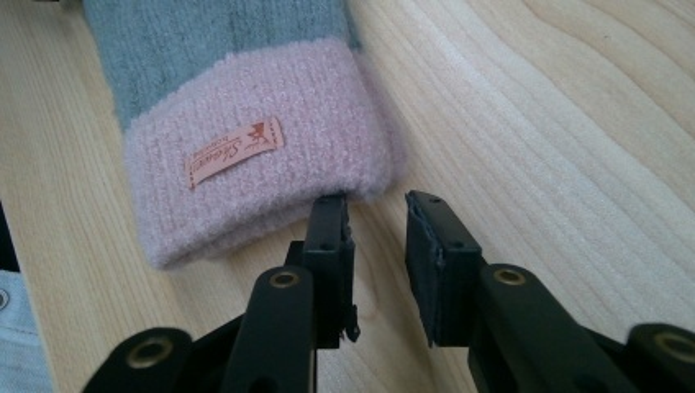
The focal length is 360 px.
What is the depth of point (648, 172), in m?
0.110
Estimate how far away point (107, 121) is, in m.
0.154
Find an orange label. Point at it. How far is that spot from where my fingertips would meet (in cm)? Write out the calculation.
Where the fingertips would meet: at (374, 223), depth ≈ 11.2 cm
Orange label: at (251, 140), depth ≈ 11.4 cm
Ahead = object depth - fingertip depth = 11.4 - 11.2 = 0.2 cm
Right of the fingertips ≈ -3.9 cm
Down from the fingertips ≈ -2.7 cm
Straight-line distance = √(ahead² + right² + down²) = √(0.2² + (-3.9)² + (-2.7)²) = 4.7 cm
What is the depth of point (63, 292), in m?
0.140
